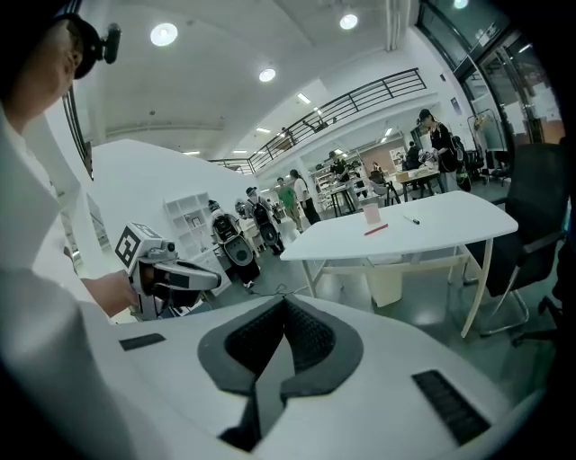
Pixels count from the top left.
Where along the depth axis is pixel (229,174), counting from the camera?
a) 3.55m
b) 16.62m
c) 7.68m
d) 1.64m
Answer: a
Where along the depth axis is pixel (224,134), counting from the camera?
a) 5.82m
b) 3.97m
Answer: a
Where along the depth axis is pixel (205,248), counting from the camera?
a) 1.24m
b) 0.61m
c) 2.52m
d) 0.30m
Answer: c
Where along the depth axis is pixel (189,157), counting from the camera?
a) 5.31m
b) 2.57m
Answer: b
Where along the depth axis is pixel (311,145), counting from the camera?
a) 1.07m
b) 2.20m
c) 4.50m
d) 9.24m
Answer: c
